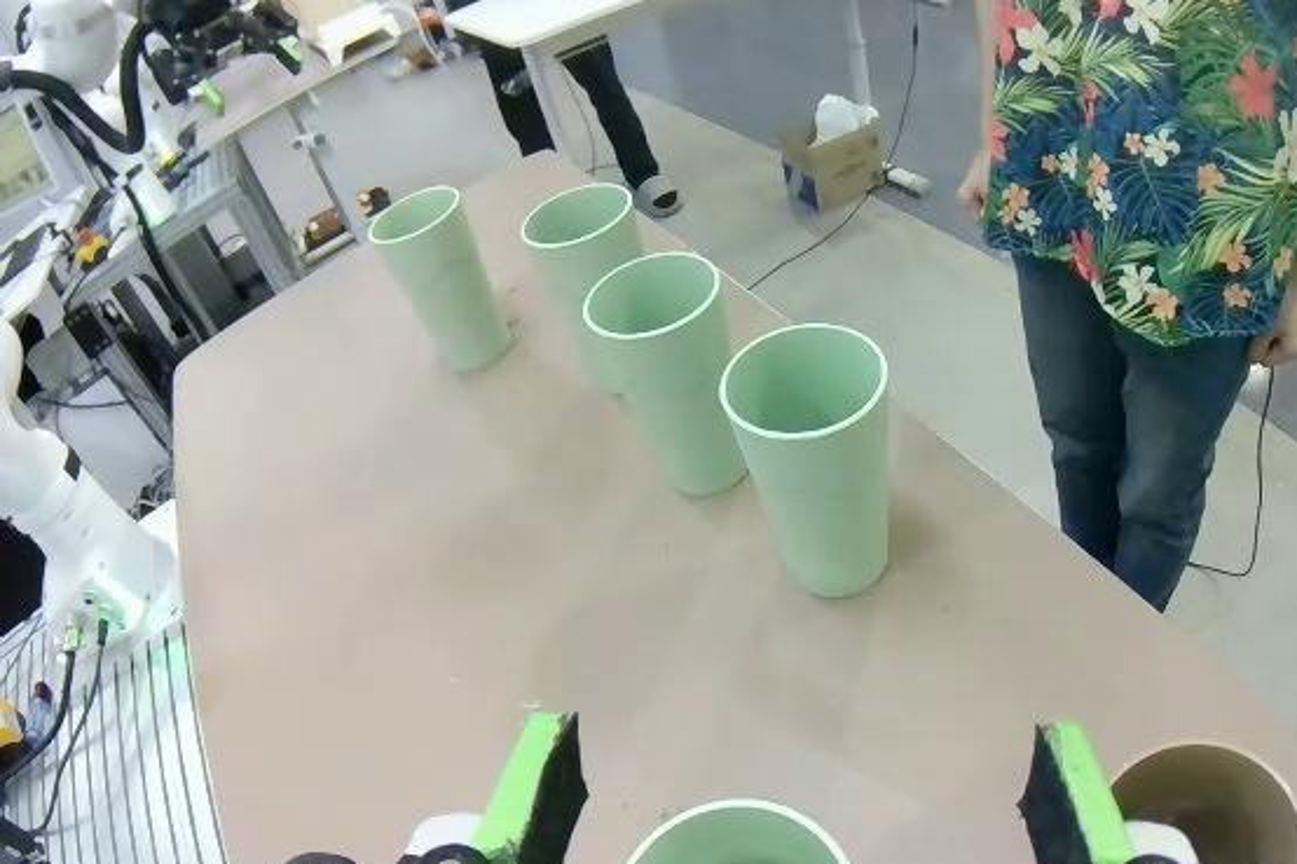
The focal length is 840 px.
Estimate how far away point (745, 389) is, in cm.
45.7
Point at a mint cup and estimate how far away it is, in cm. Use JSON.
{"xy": [804, 392], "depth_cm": 48.5}
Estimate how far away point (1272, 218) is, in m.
0.59
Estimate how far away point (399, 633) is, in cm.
57.1
